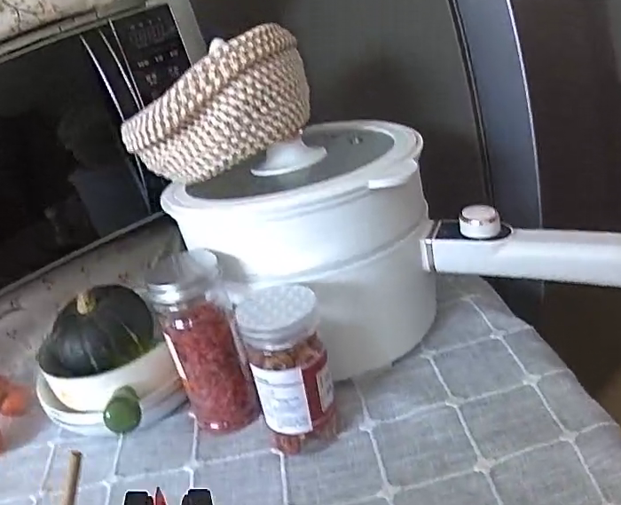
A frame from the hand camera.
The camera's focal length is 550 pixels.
Operator: Find the white pot. Give the pixel, then the depth in cm.
Robot: <310, 268>, 40.7 cm
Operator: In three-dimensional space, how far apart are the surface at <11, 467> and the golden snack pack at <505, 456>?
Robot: Not in the image.
Operator: Depth-wise, the surface at <162, 268> or the surface at <97, 149>: which comes first?
Robot: The surface at <162, 268>.
